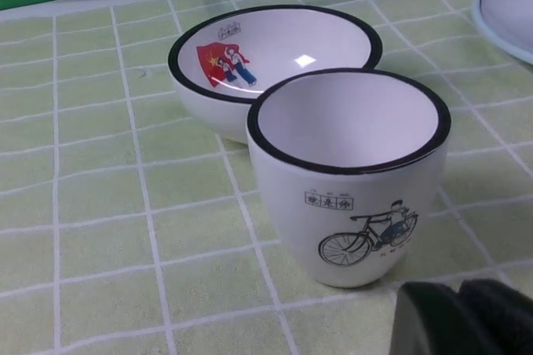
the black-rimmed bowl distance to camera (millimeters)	428
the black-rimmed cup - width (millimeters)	69
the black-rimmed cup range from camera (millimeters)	249
